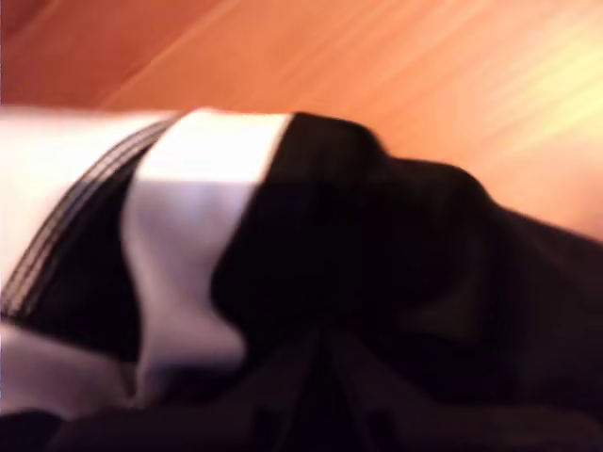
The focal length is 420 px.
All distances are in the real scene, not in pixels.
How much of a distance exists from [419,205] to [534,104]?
0.143 ft

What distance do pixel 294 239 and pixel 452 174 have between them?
2.05 inches

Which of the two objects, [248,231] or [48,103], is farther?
[48,103]

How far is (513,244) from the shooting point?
0.124 meters

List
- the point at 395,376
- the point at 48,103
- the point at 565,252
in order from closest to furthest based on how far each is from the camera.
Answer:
1. the point at 395,376
2. the point at 565,252
3. the point at 48,103

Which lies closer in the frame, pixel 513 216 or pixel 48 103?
pixel 513 216

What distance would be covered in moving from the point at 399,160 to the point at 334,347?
0.065 m

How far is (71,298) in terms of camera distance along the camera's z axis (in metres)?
0.143

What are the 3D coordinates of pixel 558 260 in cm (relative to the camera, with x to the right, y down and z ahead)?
(7.0, 0.7, 12.2)

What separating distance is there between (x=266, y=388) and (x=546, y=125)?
0.350 ft

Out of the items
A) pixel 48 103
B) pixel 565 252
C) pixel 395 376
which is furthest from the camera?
pixel 48 103

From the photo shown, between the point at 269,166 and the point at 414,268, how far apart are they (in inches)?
2.09

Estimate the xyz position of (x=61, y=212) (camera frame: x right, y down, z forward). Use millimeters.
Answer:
(-82, -7, 140)

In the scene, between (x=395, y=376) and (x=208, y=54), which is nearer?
(x=395, y=376)

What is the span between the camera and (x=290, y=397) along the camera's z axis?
3.24 inches

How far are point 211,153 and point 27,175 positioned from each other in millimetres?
64

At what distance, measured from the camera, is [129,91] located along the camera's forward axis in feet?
0.557

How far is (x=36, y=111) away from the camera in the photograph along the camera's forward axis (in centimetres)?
18.6

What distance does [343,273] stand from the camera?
12.7 cm

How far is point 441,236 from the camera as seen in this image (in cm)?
12.6

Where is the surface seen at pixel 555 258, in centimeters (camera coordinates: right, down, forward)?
(6.9, 0.7, 12.2)

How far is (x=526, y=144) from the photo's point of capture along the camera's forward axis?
0.126 metres

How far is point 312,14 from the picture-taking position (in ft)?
0.469
